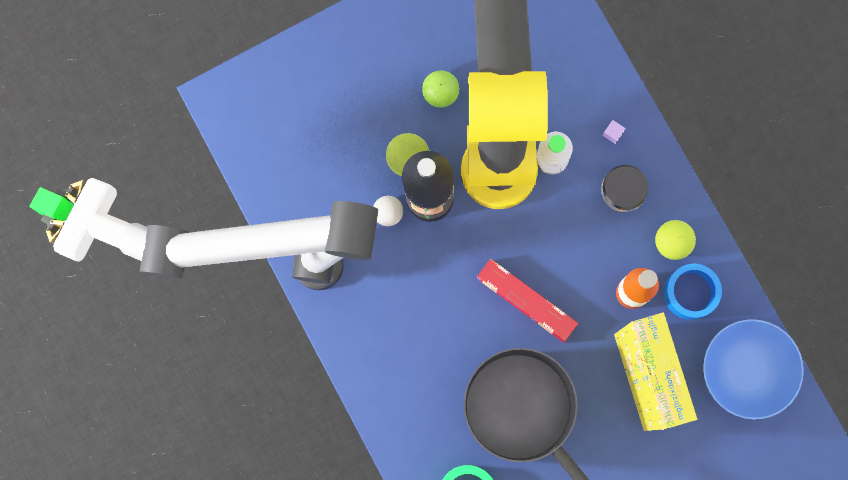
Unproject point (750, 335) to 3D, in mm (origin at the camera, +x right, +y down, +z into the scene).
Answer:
(597, 175, 2649)

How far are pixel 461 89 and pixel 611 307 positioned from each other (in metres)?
0.499

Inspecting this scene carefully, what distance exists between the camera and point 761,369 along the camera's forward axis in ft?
8.714

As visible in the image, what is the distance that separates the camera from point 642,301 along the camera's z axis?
2.544 meters

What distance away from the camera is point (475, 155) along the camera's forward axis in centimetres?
251.4

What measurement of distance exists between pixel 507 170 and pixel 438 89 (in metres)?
0.269

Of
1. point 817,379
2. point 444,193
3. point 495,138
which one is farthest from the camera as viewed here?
point 817,379

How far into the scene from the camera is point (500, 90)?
2195 millimetres

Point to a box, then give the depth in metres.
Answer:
(527, 300), 2.652 metres

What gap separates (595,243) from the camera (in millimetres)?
2700

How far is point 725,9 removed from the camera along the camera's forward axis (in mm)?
3559

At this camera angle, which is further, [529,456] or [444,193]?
[529,456]

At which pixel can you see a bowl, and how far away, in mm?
(753,369), 2656 mm

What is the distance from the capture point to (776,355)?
264.8 centimetres

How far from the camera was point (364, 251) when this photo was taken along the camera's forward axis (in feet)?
6.985

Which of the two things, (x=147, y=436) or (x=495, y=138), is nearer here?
(x=495, y=138)

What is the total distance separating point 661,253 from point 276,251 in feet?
2.645

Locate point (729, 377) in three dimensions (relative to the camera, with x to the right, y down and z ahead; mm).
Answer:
(560, 252, 2655)

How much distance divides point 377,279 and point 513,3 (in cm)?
66.1
